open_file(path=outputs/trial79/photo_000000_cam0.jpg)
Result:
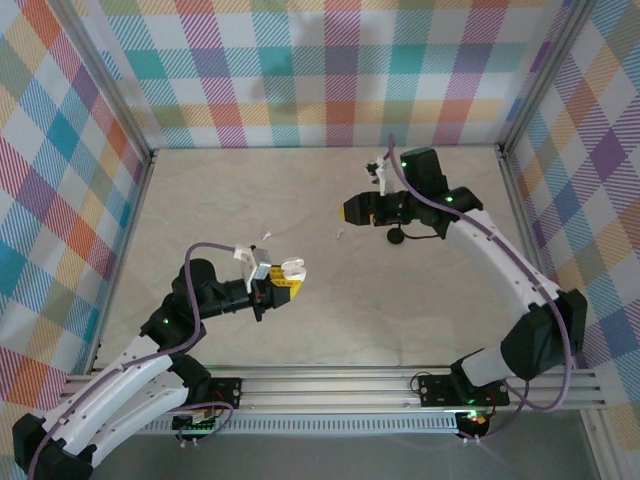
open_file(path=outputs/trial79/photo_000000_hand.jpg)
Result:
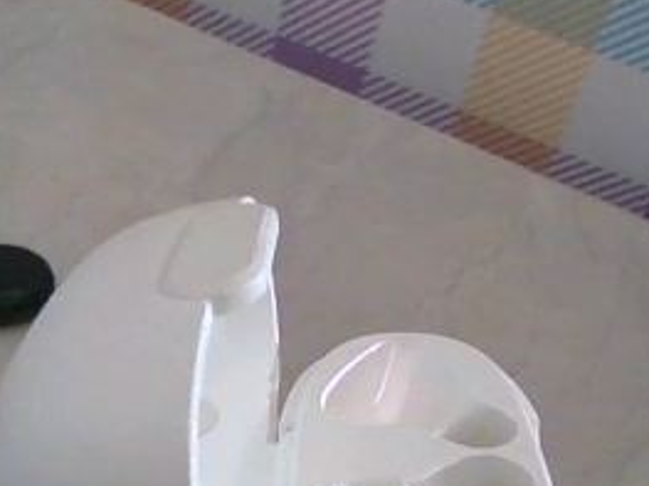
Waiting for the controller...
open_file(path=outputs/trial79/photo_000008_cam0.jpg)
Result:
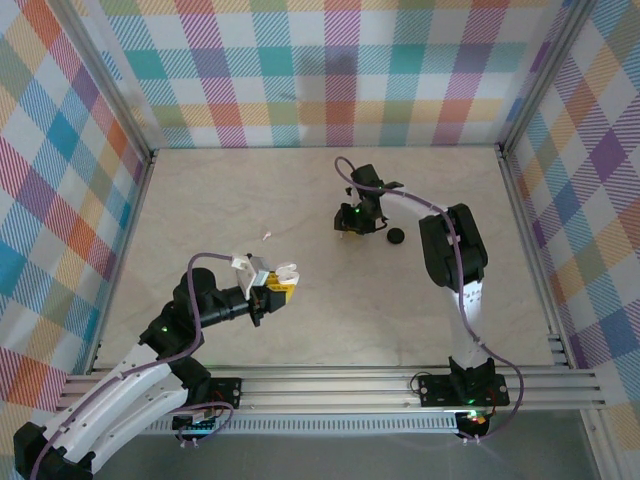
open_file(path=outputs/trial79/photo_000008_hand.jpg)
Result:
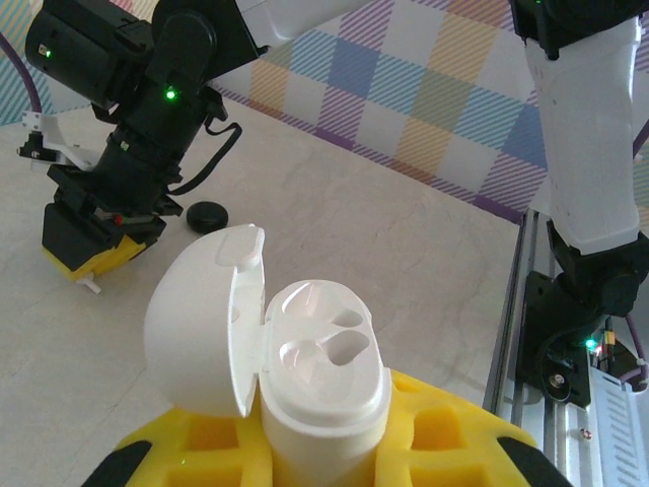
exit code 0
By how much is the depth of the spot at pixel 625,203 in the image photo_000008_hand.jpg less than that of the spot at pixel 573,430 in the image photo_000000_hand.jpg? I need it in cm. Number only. 16.0
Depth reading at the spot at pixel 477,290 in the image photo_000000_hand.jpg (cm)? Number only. 58.2
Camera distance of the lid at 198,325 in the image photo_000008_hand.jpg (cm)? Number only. 5.9
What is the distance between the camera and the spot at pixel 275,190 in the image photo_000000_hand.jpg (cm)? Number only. 62.5
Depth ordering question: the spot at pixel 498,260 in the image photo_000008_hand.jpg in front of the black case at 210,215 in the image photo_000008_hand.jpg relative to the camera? No
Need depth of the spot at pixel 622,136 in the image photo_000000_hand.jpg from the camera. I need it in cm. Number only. 76.2
